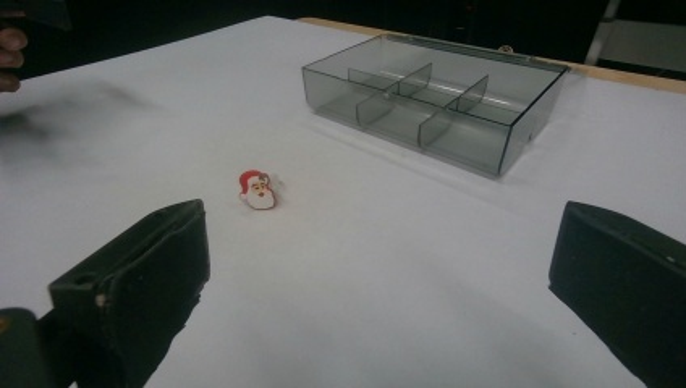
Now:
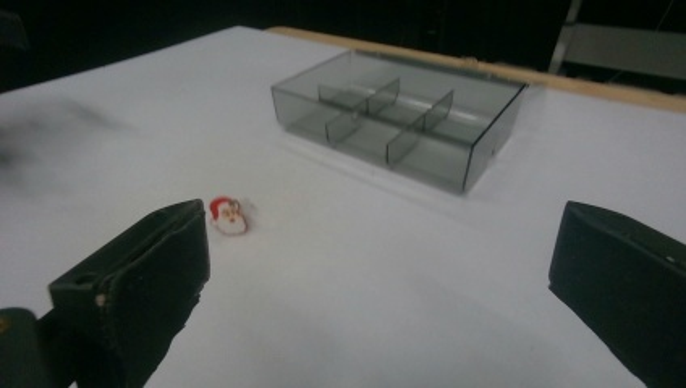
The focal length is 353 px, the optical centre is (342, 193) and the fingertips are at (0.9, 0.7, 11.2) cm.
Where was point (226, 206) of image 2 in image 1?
[256, 179]
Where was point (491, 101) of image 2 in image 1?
[527, 87]
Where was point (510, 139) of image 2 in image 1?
[547, 126]
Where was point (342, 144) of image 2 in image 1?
[372, 127]
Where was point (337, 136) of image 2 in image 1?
[367, 119]
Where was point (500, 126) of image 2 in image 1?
[537, 112]
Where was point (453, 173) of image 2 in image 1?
[489, 157]
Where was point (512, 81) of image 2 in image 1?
[552, 64]
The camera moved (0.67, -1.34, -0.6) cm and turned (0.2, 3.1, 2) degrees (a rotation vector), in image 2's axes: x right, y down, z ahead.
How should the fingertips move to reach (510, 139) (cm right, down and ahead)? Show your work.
Match in image 1: (547, 126)
Lens distortion: small, but the parallax is too slight for a reliable depth
Estimated depth ≈ 31.0 cm
Right of the camera ≈ 14.9 cm
Down from the camera ≈ -4.8 cm
From the fingertips = (right, down, depth) − fingertips = (14.9, -4.8, 31.0) − (0.9, 0.7, 11.2) = (14.0, -5.5, 19.8) cm
Between the fingers? no
